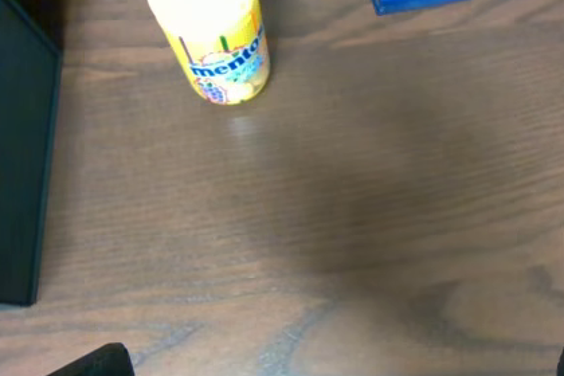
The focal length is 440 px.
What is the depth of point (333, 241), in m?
0.274
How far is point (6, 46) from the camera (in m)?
0.248
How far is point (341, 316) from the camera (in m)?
0.261
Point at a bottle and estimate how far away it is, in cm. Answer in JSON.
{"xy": [206, 11], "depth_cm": 21.8}
